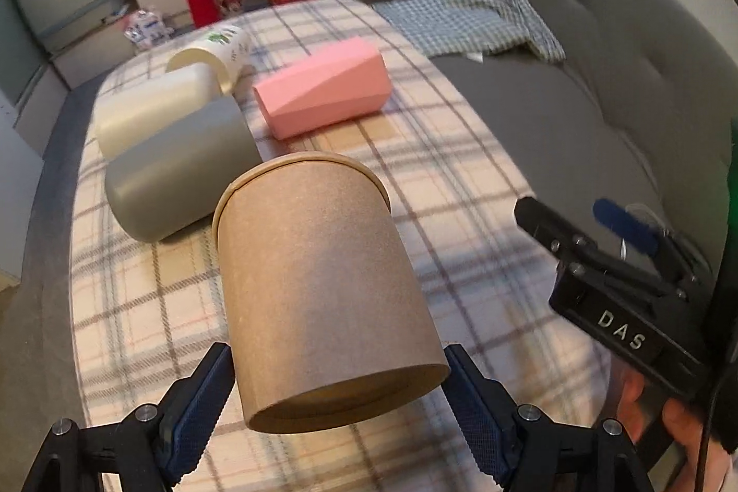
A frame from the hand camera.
[request] Grasp planning: width of the brown paper cup at pixel 335,338 (cm)?
[reply] 6.5
[request] If you stretched a string from the white cup at pixel 222,46 straight to the brown paper cup at pixel 335,338, how long would it be (cm)?
[reply] 27.2
[request] Estimate how far from the lens the brown paper cup at pixel 335,338 is. Report lengths in cm.
[reply] 8.3
